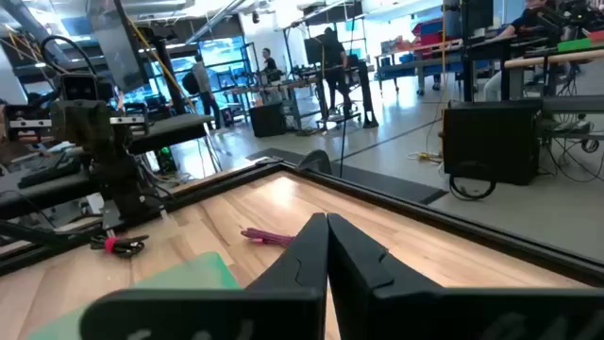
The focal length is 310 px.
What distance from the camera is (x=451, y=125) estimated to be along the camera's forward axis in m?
2.28

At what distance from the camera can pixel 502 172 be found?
2.16 meters

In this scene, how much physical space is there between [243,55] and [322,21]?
1520mm

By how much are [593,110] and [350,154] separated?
6.970ft

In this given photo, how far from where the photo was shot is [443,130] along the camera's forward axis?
7.657ft

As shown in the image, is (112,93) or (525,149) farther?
(525,149)

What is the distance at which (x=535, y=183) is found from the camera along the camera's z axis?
2.11 meters

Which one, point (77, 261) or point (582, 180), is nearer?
point (77, 261)

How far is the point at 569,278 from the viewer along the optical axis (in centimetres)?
30.9

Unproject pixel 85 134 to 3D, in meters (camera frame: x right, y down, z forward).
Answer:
(-0.319, -0.056, 0.449)

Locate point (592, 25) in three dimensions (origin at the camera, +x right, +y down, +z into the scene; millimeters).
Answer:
(2002, -1008, 2081)

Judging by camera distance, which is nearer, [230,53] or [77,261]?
[77,261]

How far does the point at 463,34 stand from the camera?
2.36m

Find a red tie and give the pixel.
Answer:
(111,245)

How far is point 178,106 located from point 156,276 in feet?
3.29

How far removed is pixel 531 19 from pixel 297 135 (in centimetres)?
305.2

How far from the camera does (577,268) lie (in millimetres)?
306

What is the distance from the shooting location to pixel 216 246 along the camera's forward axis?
504mm
